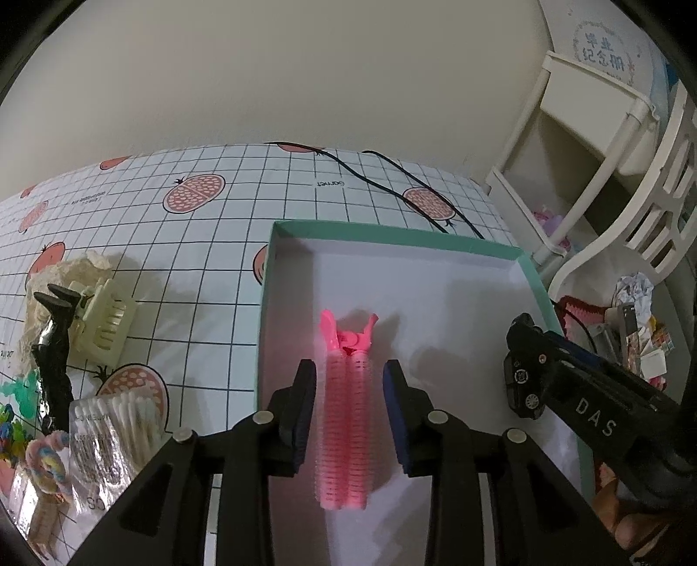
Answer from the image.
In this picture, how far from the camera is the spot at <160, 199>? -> About 21.4 cm.
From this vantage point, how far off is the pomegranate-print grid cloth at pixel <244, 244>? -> About 20.2 cm.
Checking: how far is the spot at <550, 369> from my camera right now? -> About 11.2 cm.
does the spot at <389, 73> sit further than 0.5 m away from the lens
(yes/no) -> No.
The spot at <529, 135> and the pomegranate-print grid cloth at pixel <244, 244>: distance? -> About 53.0 cm.
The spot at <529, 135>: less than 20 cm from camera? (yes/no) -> No.
